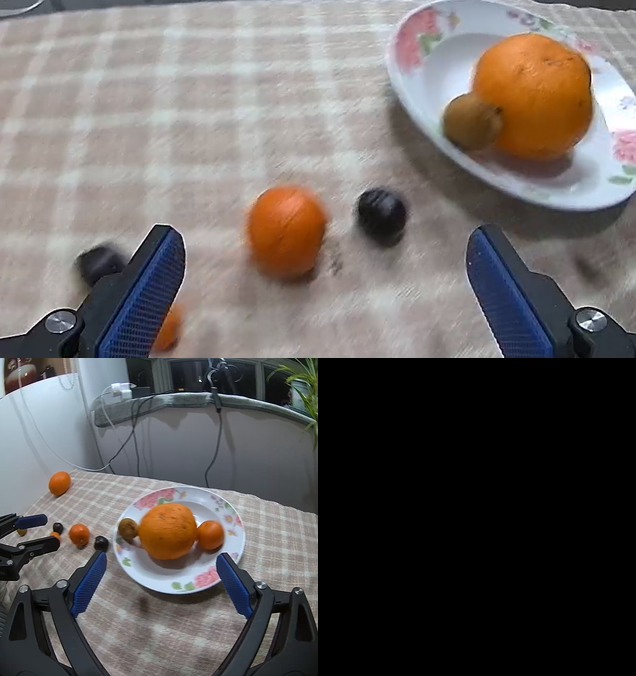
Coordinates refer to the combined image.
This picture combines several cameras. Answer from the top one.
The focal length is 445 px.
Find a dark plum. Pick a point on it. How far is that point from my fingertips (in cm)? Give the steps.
Where the fingertips would meet: at (326, 229), depth ≈ 13.1 cm
Dark plum: at (382, 215), depth ≈ 18.9 cm
Forward = object depth − fingertip depth = 18.9 − 13.1 = 5.8 cm
Right of the fingertips ≈ 2.5 cm
Down from the fingertips ≈ 1.0 cm
Total distance = √(forward² + right² + down²) = √(5.8² + 2.5² + 1.0²) = 6.4 cm
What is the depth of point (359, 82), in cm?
27.4
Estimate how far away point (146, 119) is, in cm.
23.1
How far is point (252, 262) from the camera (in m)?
0.184
